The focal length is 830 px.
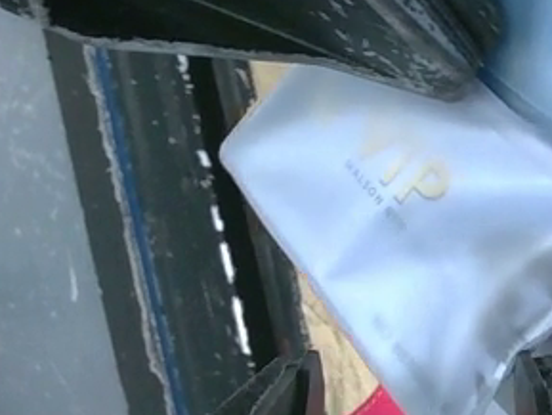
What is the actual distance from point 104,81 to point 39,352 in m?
0.20

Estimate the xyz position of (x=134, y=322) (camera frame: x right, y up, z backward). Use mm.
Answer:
(-55, -46, -350)

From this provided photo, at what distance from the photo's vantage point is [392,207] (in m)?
0.17

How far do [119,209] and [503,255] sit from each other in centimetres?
21.6

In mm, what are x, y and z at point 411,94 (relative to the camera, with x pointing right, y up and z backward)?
(28, 23, -169)

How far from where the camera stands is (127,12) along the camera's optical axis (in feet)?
0.52

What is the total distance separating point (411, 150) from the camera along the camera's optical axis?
0.17 meters

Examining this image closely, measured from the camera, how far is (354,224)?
0.17 metres

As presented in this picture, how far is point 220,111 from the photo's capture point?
0.916 ft

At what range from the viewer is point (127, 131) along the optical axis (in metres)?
0.33

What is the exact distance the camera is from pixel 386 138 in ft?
0.56

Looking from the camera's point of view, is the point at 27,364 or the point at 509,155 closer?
the point at 509,155

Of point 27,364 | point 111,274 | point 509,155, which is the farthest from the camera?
point 27,364

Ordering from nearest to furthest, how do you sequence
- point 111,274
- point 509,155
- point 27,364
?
point 509,155 < point 111,274 < point 27,364

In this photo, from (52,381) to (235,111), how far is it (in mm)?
252

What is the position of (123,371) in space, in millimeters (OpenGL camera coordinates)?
(-63, -70, -373)

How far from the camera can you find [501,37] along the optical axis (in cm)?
15.6

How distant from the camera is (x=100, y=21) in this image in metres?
0.16

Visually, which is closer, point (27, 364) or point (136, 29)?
point (136, 29)

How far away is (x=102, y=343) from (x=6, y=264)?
12.7 centimetres

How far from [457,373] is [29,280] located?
345 millimetres

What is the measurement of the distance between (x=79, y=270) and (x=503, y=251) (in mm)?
273
